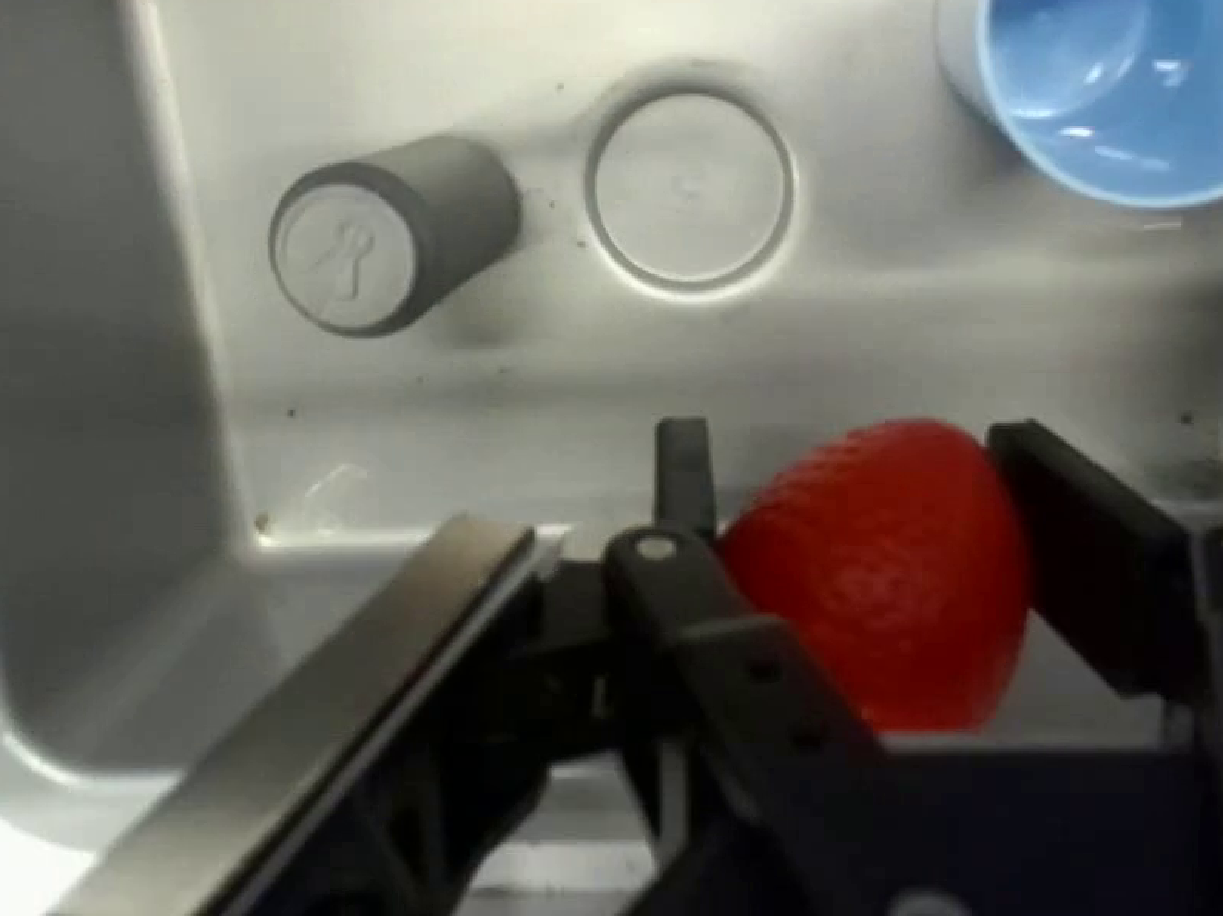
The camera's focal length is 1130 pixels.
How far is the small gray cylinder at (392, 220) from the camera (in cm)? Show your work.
Actual span ≈ 2.6 cm
Edges: (374, 154), (419, 316)
Span in pixels = √((419 − 374)² + (316 − 154)²) = 168 px
Distance = focal length × actual span / span in pixels = 1130 × 2.6 / 168 = 17.5 cm
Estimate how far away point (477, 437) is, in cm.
24.4
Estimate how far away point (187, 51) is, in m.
0.227
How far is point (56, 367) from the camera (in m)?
0.201
